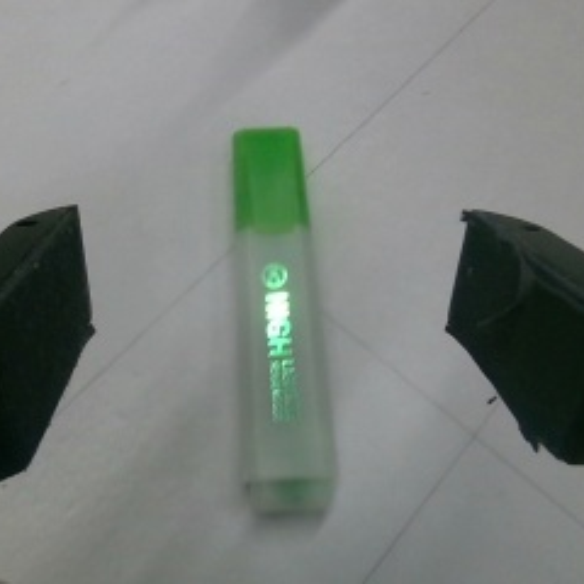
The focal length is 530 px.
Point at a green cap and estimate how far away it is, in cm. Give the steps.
Location: (266, 149)
Edge pixels: (234, 181), (302, 181)
Apparent size = 302 - 234 = 68 px
Real size ≈ 2.2 cm
Distance = focal length · real size / apparent size = 530 · 2.2 / 68 = 17.1 cm
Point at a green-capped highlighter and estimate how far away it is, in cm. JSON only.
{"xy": [288, 419], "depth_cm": 14.1}
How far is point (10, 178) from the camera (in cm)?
19.2
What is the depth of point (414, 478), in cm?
14.7
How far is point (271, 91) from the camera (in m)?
0.204
